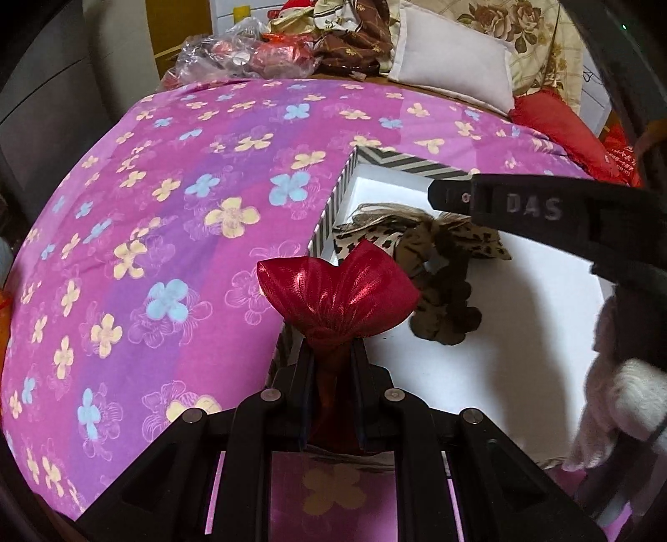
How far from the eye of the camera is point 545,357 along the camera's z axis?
14.5 centimetres

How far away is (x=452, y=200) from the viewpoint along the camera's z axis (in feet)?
0.409

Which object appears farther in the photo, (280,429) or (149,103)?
(149,103)

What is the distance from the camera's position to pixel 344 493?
107 millimetres

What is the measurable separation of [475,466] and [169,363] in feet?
0.573

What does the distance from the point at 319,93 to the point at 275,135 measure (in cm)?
18.4

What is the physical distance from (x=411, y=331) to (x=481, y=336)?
5.4 centimetres

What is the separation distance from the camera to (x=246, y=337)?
0.504ft

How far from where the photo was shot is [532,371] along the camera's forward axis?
140mm

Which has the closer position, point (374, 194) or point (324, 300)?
point (324, 300)

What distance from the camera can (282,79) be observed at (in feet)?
1.425

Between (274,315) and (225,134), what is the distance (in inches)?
11.05

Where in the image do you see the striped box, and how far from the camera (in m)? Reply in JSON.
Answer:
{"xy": [334, 200], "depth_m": 0.169}

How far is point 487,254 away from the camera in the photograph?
173 mm

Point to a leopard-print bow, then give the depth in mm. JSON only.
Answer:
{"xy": [421, 246], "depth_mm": 161}

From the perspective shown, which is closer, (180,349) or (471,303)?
(180,349)

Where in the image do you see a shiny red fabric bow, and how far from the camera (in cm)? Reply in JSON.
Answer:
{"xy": [338, 292], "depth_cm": 11.5}

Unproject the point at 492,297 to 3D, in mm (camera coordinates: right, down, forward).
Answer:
(122, 13, 171)

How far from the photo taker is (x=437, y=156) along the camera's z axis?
9.93 inches

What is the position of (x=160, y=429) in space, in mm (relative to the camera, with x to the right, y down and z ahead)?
(-112, 96, 116)
